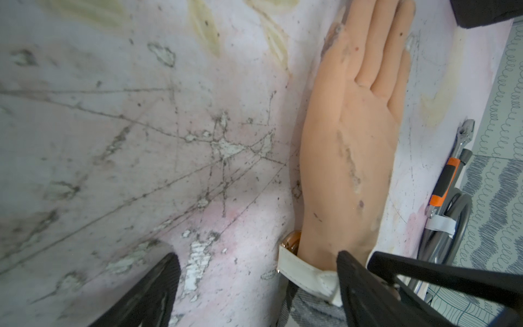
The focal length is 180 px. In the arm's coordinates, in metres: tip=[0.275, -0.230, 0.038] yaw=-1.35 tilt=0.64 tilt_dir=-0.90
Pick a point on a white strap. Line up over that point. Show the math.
White strap: pixel (318, 282)
Where the gripper would land: (236, 238)
Error right in the picture ~ 0.034 m
Error up in the picture ~ -0.019 m
Picture right, in the arm's axes = (cos(yaw), sin(yaw)) = (cos(-1.35), sin(-1.35)) = (0.219, -0.976)
Picture up, in the arm's axes = (-sin(yaw), cos(yaw)) = (0.976, 0.219)
Move = error right * picture right + error up * picture up = 0.034 * (0.219, -0.976) + (-0.019) * (0.976, 0.219) = (-0.011, -0.037) m
Goal = tip + move = (0.275, -0.230) + (-0.011, -0.037) = (0.264, -0.267) m
Distance to move = sqrt((-0.011)**2 + (-0.037)**2) = 0.039 m
Lined up before the move (within 0.02 m)? 0.039 >= 0.02, so no
